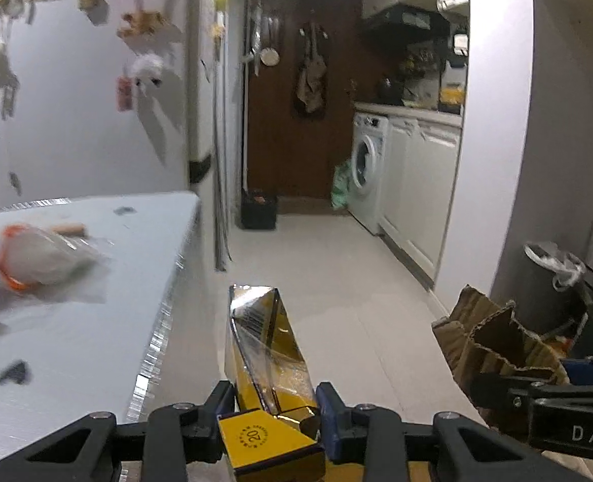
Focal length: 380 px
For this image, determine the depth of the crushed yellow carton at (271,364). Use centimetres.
14.0 centimetres.
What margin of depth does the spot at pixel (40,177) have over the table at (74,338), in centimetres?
77.3 centimetres.
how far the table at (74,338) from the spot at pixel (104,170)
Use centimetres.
95.6 centimetres.
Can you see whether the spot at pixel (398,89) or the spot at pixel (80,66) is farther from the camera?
The spot at pixel (398,89).
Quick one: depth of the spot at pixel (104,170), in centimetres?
103.1 centimetres.
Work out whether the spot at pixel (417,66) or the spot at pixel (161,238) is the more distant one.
The spot at pixel (417,66).
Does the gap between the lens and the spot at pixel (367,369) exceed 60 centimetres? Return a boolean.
True
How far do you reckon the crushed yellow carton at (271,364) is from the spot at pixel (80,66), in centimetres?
113.9 centimetres.
